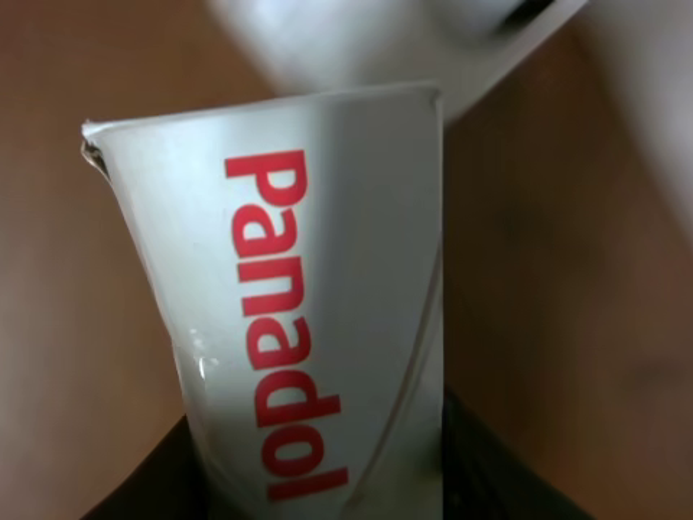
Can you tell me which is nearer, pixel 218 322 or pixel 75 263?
pixel 218 322

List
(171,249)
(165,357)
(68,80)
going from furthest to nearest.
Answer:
1. (165,357)
2. (68,80)
3. (171,249)

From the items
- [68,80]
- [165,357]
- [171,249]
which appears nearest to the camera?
[171,249]

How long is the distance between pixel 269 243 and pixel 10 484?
158 millimetres

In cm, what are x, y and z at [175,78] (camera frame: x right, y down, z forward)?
(-6.2, -6.5, 16.4)

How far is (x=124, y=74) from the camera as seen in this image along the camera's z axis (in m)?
0.157

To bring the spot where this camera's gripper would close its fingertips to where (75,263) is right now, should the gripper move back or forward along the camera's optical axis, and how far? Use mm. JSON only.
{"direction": "forward", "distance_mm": 62}

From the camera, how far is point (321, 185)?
0.069m

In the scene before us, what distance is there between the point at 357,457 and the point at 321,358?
0.019 m

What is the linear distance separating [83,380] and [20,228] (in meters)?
0.057

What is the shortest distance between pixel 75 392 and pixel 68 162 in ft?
0.265

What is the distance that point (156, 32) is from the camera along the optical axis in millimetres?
160

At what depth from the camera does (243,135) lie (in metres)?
0.064

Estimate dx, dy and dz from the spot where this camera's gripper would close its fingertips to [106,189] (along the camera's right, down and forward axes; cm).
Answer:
(-7.8, -5.9, 6.4)

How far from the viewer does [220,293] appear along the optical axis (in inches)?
2.70

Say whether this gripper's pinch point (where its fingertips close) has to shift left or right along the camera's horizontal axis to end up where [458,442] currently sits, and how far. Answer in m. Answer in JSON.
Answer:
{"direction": "right", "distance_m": 0.024}

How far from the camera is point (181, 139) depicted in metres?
0.063

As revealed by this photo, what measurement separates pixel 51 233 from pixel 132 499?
12.6cm

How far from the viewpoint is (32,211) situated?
0.489ft

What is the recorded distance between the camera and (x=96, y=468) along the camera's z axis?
0.545 ft

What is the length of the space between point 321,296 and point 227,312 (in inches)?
0.57

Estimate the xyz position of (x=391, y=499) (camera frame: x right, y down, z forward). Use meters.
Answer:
(0.008, 0.041, 0.081)

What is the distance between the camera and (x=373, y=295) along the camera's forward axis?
0.075 meters

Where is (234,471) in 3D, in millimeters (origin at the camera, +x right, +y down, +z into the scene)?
(-18, 33, 73)

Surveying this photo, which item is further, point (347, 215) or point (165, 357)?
point (165, 357)

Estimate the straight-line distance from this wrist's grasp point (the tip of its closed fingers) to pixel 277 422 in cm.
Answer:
2.3
